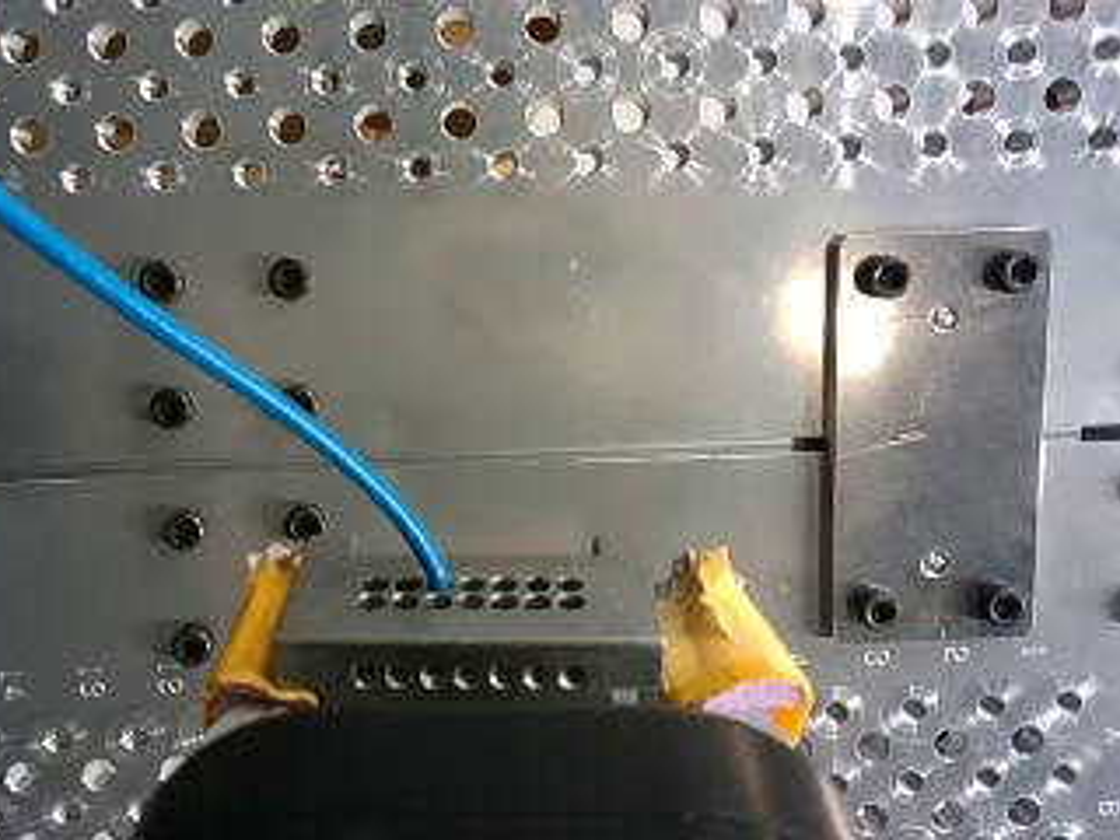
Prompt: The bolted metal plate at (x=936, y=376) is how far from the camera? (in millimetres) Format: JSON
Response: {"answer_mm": 252}

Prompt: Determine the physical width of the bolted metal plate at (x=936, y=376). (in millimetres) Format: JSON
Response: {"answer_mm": 50}

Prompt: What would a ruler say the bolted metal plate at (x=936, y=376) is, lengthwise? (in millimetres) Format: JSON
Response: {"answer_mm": 99}

